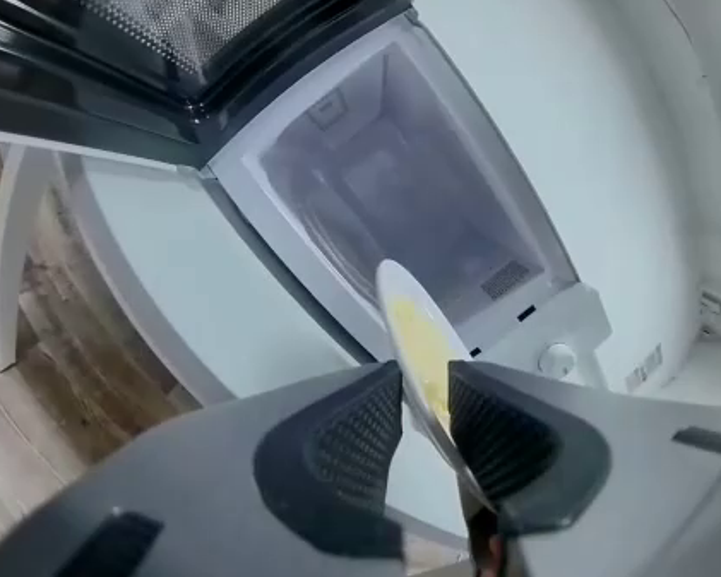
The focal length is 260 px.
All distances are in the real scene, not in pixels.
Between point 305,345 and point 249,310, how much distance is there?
5.9 centimetres

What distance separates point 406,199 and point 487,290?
9.77 inches

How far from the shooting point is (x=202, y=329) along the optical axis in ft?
0.516

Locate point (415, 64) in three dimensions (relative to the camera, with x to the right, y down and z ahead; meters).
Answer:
(0.039, -0.193, 0.169)

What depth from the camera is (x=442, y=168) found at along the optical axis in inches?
15.77

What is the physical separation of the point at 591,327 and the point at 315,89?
14.91 inches

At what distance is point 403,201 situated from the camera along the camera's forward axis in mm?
456

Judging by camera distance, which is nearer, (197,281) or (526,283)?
(197,281)

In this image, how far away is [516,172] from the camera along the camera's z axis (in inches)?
7.72

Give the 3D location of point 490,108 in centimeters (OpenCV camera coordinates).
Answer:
(11.3, -16.2, 17.7)

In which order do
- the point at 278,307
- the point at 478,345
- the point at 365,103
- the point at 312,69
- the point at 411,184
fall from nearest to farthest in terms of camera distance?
the point at 312,69, the point at 278,307, the point at 478,345, the point at 365,103, the point at 411,184

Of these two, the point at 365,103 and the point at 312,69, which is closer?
the point at 312,69

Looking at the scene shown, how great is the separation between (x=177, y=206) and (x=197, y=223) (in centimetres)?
2.1

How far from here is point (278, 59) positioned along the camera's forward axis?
0.468 ft

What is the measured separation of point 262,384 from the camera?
0.565 feet

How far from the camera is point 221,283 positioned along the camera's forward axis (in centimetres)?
19.4

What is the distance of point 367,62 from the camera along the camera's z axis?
182mm

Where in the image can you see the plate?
[411,329]
